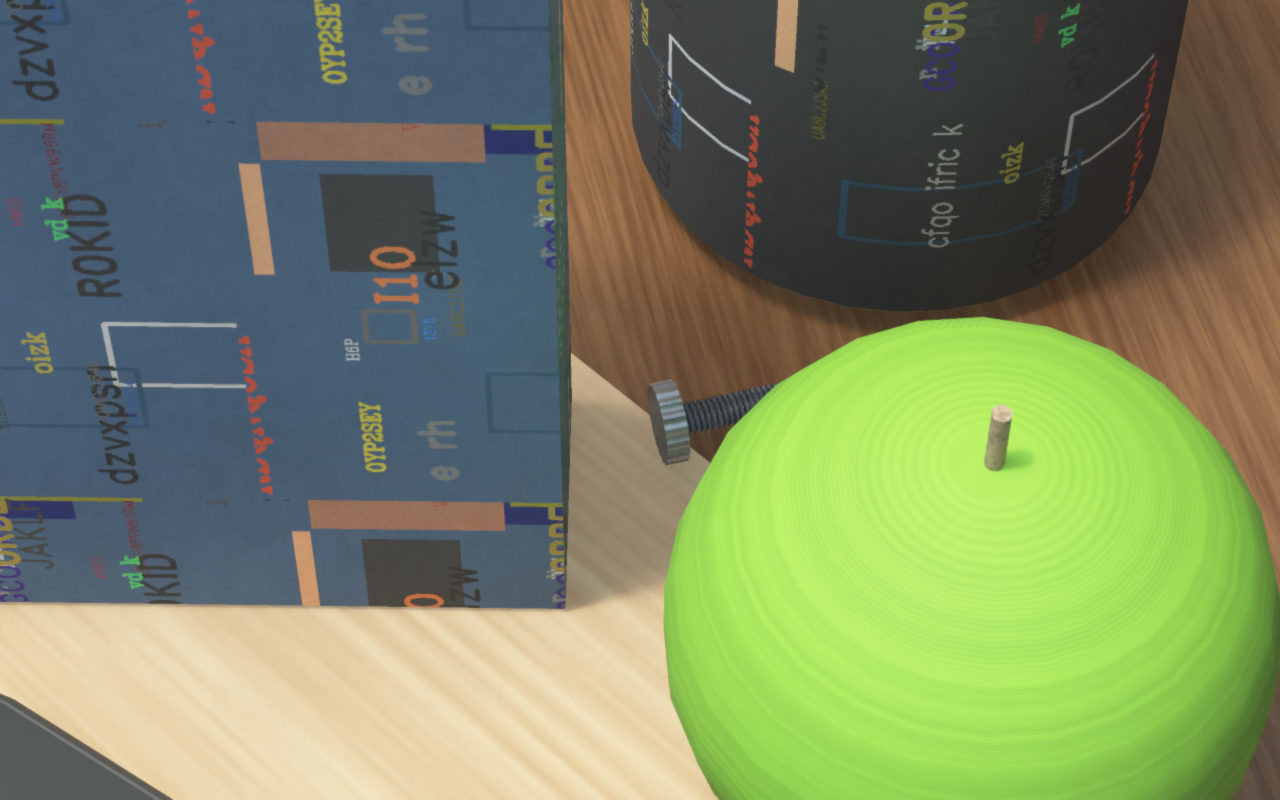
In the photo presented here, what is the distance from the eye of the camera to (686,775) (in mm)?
466

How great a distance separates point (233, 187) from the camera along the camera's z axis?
1.329 feet

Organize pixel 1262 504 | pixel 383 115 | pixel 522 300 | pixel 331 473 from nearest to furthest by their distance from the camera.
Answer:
pixel 383 115 → pixel 522 300 → pixel 331 473 → pixel 1262 504

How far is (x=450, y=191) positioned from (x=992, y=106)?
0.096 meters

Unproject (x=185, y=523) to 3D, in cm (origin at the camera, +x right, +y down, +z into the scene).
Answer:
(-6.1, 1.7, 46.4)

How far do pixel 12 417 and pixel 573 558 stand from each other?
8.6 cm

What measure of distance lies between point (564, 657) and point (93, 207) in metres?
0.105

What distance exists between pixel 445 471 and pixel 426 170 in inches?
2.46

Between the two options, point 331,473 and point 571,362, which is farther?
point 571,362

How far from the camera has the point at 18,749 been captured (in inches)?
18.04

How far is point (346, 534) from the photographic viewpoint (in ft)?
1.527

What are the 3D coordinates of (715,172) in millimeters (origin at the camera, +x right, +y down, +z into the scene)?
(11, -33, 497)

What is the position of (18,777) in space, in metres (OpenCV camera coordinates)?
(-0.083, 0.050, 0.456)

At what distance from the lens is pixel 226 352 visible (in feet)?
1.417

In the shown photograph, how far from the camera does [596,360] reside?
19.98 inches

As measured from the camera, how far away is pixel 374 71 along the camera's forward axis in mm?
388

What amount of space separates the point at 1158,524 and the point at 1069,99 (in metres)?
0.087

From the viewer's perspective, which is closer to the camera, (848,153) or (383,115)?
(383,115)

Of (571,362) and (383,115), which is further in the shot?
(571,362)

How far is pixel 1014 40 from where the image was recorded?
459 millimetres

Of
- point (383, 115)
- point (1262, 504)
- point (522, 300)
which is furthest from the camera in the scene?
point (1262, 504)

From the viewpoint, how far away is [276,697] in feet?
1.550

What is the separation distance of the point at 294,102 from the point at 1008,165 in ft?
0.416
